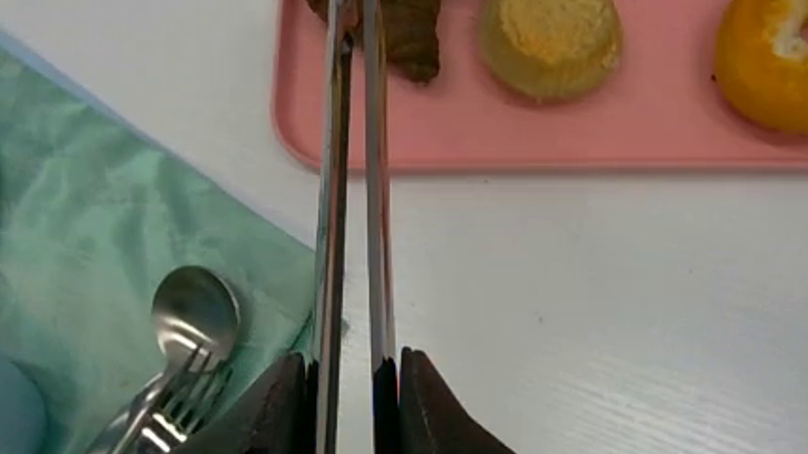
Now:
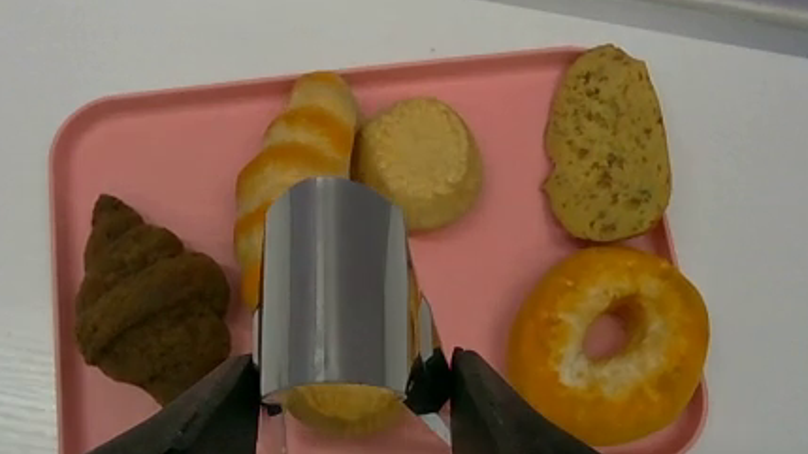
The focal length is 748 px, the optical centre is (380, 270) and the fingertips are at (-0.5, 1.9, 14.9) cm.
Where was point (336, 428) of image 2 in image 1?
[531, 75]
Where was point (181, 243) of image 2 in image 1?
out of view
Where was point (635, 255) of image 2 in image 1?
out of view
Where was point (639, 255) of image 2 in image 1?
out of view
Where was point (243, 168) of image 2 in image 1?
out of view
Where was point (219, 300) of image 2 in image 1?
out of view
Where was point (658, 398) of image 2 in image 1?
out of view
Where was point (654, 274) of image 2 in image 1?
out of view
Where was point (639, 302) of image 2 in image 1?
out of view
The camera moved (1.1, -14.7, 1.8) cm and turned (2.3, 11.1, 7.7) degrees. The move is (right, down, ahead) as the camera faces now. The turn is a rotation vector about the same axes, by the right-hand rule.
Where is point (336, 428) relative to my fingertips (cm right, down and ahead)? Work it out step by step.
Match in image 1: (531, 75)
Lens distortion: small
Without the rotation = (531, 75) rotated by (-2.3, -11.1, -7.7) degrees = (359, 101)
Disparity in y = 101 - 428 = -327 px
Pixels from centre = 101 - 270 = -169 px
Depth = (focal length · move down - pixels from centre · move ahead) / disparity = (748 · (-14.7) - (-169) · 1.8) / (-327) = (-10995.6 - (-304.2)) / (-327) = -10691.4 / (-327) = 32.7 cm
Right of the camera = (x - centre x) · depth / focal length = (336 - 380) · 32.7 / 748 = -1.9 cm
Down from the camera = (y - centre y) · depth / focal length = (428 - 270) · 32.7 / 748 = 6.9 cm
Offset = (right, down, depth) - fingertips = (-1.9, 6.9, 32.7) - (-0.5, 1.9, 14.9) = (-1.4, 5.0, 17.8) cm
Between the fingers? no
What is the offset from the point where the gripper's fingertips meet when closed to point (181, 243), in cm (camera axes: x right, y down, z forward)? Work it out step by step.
Match in image 1: out of view, so can't triangulate
Depth by eye ≈ 35.2 cm
Right of the camera = (x - centre x) · depth / focal length = (181 - 380) · 35.2 / 748 = -9.4 cm
Down from the camera = (y - centre y) · depth / focal length = (243 - 270) · 35.2 / 748 = -1.3 cm
Offset = (right, down, depth) - fingertips = (-9.4, -1.3, 35.2) - (-0.5, 1.9, 14.9) = (-8.9, -3.2, 20.3) cm
Between the fingers? no
